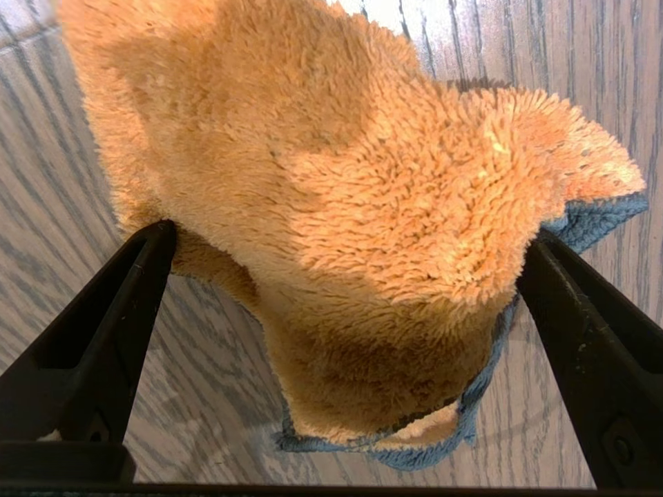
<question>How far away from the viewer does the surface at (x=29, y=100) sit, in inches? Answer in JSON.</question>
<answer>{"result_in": 4.2}</answer>
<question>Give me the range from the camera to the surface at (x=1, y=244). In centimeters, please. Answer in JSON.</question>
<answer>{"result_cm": 12.3}</answer>
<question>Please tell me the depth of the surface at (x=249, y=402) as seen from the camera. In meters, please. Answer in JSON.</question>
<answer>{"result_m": 0.165}</answer>
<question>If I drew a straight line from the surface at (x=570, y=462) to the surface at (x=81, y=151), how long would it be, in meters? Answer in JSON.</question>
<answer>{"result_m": 0.239}</answer>
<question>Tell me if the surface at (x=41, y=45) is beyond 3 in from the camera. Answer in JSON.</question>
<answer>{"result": true}</answer>
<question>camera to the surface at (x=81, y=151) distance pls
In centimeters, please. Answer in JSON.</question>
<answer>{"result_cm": 11.4}</answer>
